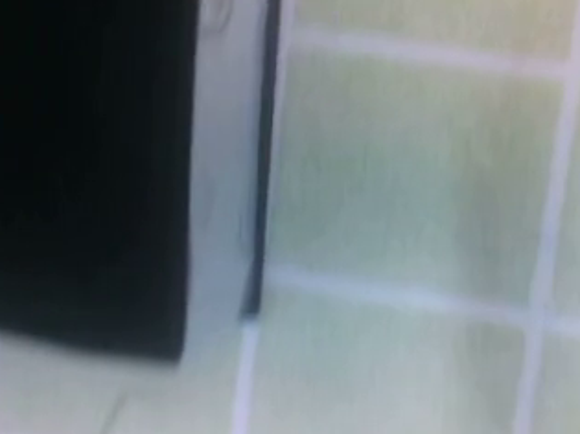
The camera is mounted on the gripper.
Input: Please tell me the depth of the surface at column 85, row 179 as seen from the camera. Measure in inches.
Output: Somewhere near 6.2 inches.
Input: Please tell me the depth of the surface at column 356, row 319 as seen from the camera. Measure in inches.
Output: Somewhere near 7.3 inches.
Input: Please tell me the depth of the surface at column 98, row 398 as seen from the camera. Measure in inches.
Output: Somewhere near 7.9 inches.
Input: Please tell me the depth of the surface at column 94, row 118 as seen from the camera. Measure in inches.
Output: Somewhere near 6.2 inches.
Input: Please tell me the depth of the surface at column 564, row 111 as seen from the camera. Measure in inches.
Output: Somewhere near 6.7 inches.
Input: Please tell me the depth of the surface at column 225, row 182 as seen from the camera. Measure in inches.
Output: Somewhere near 6.7 inches.
